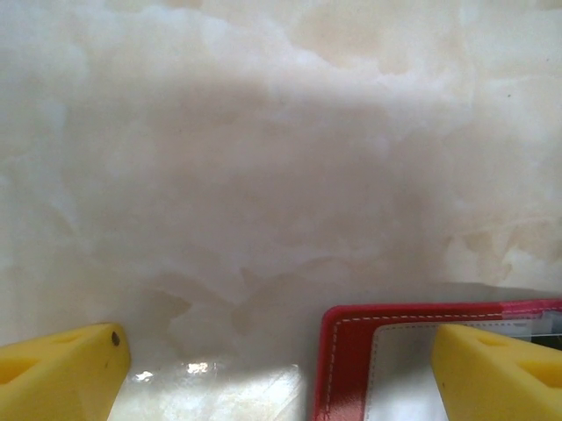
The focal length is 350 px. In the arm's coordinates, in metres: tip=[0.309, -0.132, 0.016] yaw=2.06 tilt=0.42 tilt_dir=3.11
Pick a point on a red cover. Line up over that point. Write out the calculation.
Red cover: at (349, 326)
Spot straight below the gripper: (273, 329)
Error right in the picture ≈ 0.022 m
Error up in the picture ≈ 0.001 m
Picture right, in the arm's axes = (cos(yaw), sin(yaw)) = (cos(2.06), sin(2.06)) = (-0.470, 0.883)
Picture up, in the arm's axes = (-sin(yaw), cos(yaw)) = (-0.883, -0.470)
Move = error right × picture right + error up × picture up = 0.022 × (-0.470, 0.883) + 0.001 × (-0.883, -0.470) = (-0.011, 0.019) m
Goal = tip + move = (0.309, -0.132) + (-0.011, 0.019) = (0.298, -0.113) m
Distance to move = √((-0.011)² + 0.019²) = 0.022 m
Lined up already (within 0.02 m)? 0.022 ≥ 0.02, so no
